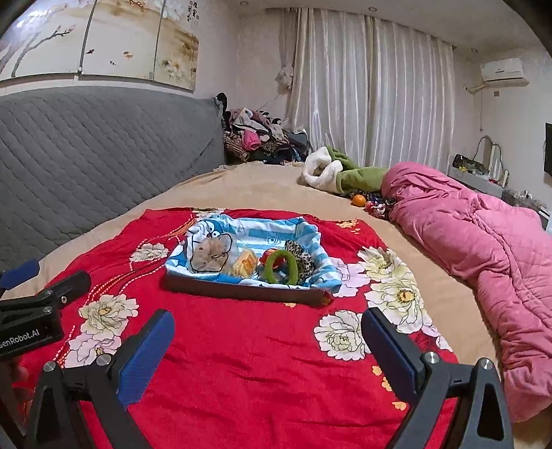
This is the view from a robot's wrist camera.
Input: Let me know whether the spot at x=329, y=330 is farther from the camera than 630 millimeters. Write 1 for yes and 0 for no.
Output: 0
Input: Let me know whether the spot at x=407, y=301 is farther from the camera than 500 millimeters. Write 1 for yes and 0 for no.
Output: 0
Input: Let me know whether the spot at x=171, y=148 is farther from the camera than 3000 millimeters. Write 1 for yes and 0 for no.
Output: 0
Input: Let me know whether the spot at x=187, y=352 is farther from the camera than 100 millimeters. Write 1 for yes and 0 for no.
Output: 1
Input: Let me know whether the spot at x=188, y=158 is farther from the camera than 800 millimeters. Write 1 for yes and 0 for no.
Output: 1
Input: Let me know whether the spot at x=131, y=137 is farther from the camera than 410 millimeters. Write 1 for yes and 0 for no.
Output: 1
